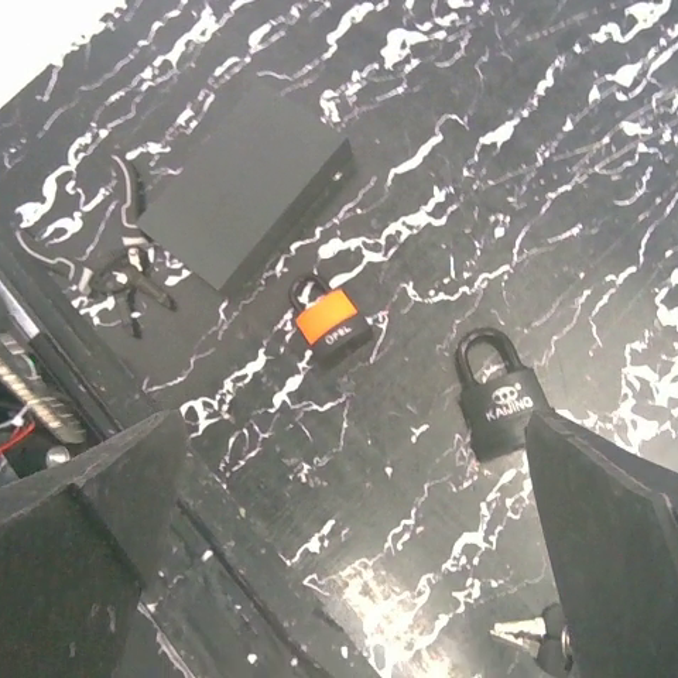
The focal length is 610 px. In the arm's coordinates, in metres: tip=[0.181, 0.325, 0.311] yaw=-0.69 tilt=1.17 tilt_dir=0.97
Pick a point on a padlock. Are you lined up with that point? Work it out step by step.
Padlock: pixel (497, 403)
Going straight down, the gripper lands at: (438, 491)
Offset right in the picture ≈ 0.044 m
Offset up in the picture ≈ 0.055 m
Picture right, in the arm's axes = (cos(yaw), sin(yaw)) = (cos(-0.69), sin(-0.69)) = (0.771, -0.637)
Picture up, in the arm's axes = (-sin(yaw), cos(yaw)) = (0.637, 0.771)
Move = offset right × picture right + offset up × picture up = 0.044 × (0.771, -0.637) + 0.055 × (0.637, 0.771) = (0.069, 0.014) m
Goal = tip + move = (0.181, 0.325) + (0.069, 0.014) = (0.250, 0.339) m
Distance to move = √(0.069² + 0.014²) = 0.070 m
Lined up (within 0.02 m)? 0.070 ≥ 0.02, so no
